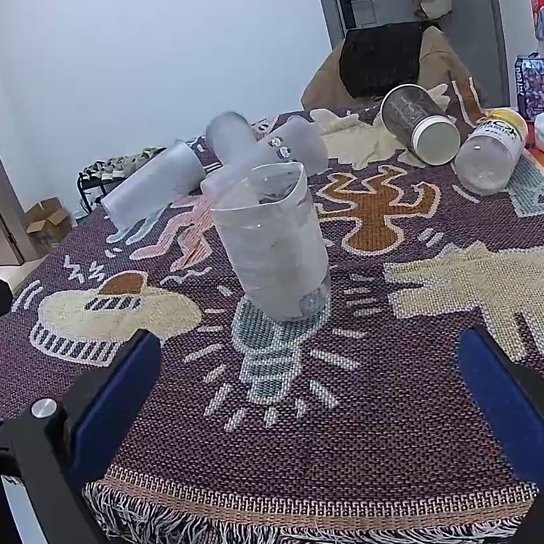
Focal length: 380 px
How wide is the frosted cup seen at (265,219), so I know how far to open the claw?
My estimate is 6.4 centimeters.
What is the real-world size of the frosted cup seen at (265,219) at its longest?
Around 11.4 centimeters, longest side.
Let me know the depth of the purple can seen at (531,70).
49.4 centimeters from the camera.
Please report the distance between the lens and the frosted cup seen at (265,219).
Close to 22.8 centimeters.
